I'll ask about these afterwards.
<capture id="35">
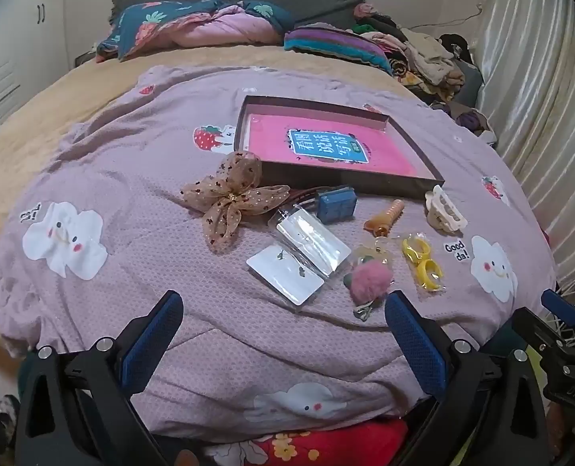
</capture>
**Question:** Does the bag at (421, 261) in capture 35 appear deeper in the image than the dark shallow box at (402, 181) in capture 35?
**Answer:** no

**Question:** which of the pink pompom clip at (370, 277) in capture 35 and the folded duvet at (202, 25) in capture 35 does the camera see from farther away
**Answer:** the folded duvet

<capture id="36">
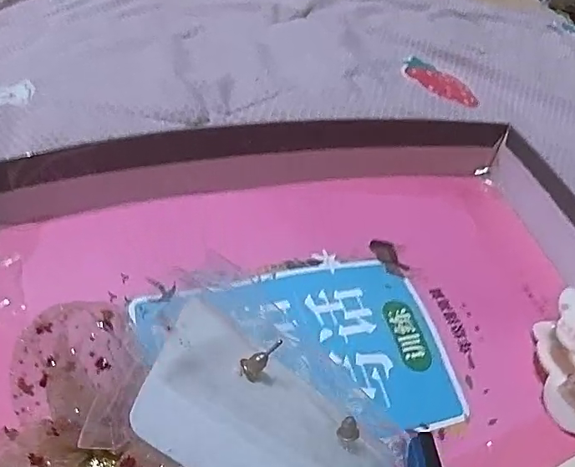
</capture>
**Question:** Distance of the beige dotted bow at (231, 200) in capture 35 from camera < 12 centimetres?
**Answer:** no

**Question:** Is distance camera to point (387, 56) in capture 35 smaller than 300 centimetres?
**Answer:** yes

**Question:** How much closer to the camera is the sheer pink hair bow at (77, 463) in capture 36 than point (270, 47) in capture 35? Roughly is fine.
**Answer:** 89 centimetres

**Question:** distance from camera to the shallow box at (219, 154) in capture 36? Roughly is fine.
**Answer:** approx. 25 centimetres

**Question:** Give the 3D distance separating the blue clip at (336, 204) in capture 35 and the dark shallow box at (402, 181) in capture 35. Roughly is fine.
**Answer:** approx. 12 centimetres

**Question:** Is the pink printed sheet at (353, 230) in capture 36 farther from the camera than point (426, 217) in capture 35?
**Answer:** no

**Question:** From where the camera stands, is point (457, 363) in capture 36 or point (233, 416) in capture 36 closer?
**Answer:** point (233, 416) in capture 36

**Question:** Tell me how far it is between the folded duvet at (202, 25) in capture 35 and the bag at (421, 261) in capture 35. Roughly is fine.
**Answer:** approx. 140 centimetres

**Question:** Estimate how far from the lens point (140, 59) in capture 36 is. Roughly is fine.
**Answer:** approx. 35 centimetres

